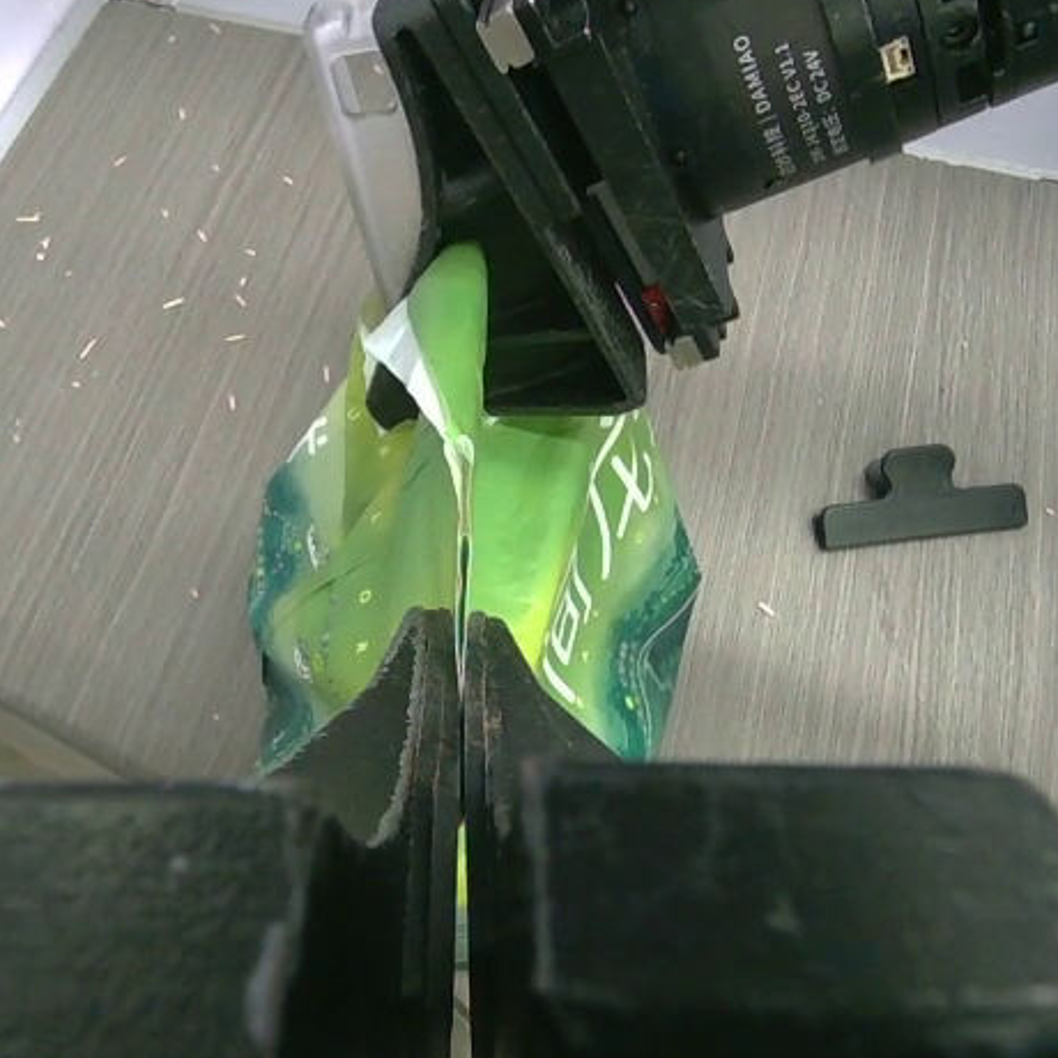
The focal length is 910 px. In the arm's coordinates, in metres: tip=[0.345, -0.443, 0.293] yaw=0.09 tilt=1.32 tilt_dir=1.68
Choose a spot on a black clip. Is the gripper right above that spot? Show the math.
Black clip: pixel (918, 504)
Spot straight below the gripper: (505, 828)
Gap right in the picture ≈ 0.201 m
Gap up in the picture ≈ 0.145 m
Picture right, in the arm's axes = (cos(yaw), sin(yaw)) = (cos(0.09), sin(0.09)) = (0.996, 0.090)
Picture up, in the arm's axes = (-sin(yaw), cos(yaw)) = (-0.090, 0.996)
Move = gap right × picture right + gap up × picture up = 0.201 × (0.996, 0.090) + 0.145 × (-0.090, 0.996) = (0.187, 0.163) m
Target = tip + move = (0.345, -0.443) + (0.187, 0.163) = (0.532, -0.280) m
Distance to move = √(0.187² + 0.163²) = 0.248 m
Lined up (within 0.02 m)? 0.248 ≥ 0.02, so no
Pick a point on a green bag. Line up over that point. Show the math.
Green bag: pixel (534, 523)
Spot straight below the gripper: (505, 828)
Gap right in the picture ≈ 0.014 m
Gap up in the picture ≈ 0.045 m
Picture right, in the arm's axes = (cos(yaw), sin(yaw)) = (cos(0.09), sin(0.09)) = (0.996, 0.090)
Picture up, in the arm's axes = (-sin(yaw), cos(yaw)) = (-0.090, 0.996)
Move = gap right × picture right + gap up × picture up = 0.014 × (0.996, 0.090) + 0.045 × (-0.090, 0.996) = (0.010, 0.046) m
Target = tip + move = (0.345, -0.443) + (0.010, 0.046) = (0.355, -0.397) m
Distance to move = √(0.010² + 0.046²) = 0.047 m
Lined up to begin with (within 0.02 m)? 0.047 ≥ 0.02, so no
